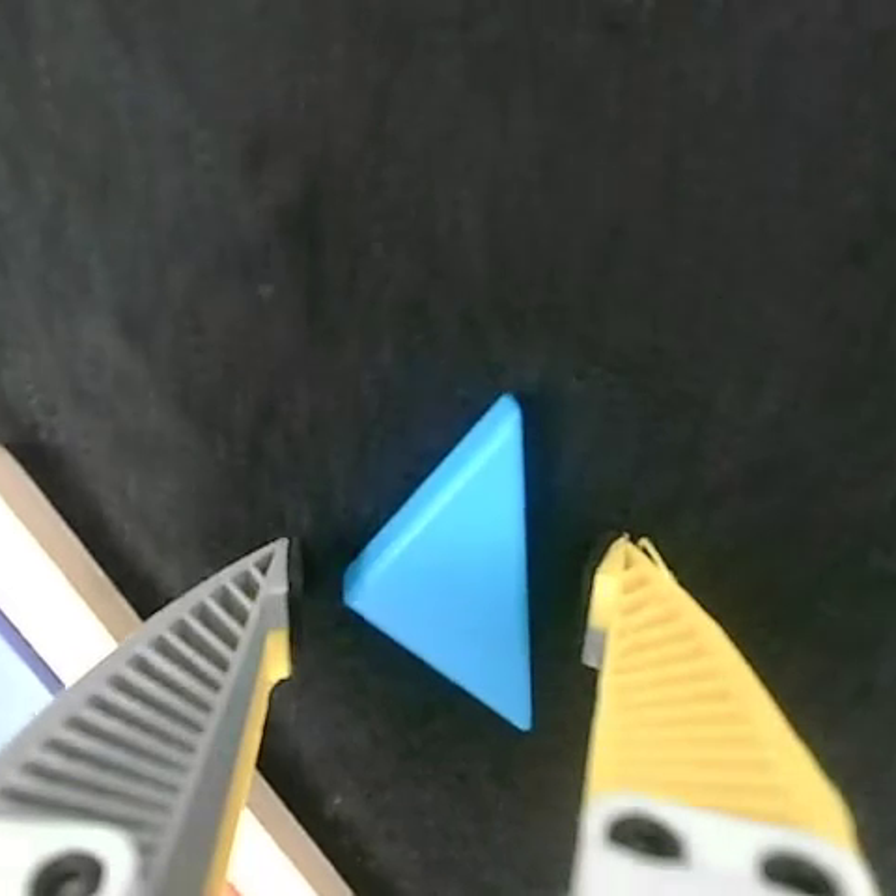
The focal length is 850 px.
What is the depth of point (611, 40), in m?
0.095
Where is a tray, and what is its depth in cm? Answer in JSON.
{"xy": [21, 503], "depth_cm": 11.0}
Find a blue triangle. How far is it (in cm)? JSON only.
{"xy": [467, 572], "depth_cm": 11.0}
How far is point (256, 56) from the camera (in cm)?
9.5
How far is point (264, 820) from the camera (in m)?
0.124
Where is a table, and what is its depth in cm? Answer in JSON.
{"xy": [327, 187], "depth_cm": 10.0}
